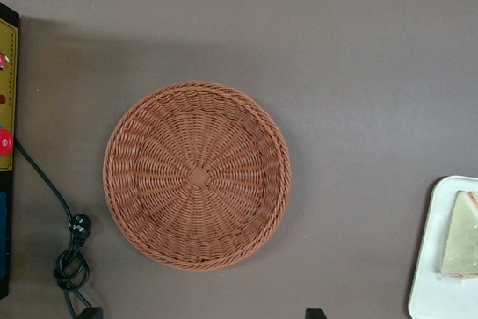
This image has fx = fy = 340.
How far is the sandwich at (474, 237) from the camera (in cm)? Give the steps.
True size ≈ 14.6 cm
Edges: (474, 276), (476, 192)
Size in the image = √((476 − 474)² + (276 − 192)²) = 84 px
Depth = focal length × true size ÷ size in the image = 340 × 14.6 ÷ 84 = 59.1 cm
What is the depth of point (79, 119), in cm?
57.5
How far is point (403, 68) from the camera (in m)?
0.545
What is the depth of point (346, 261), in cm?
59.2
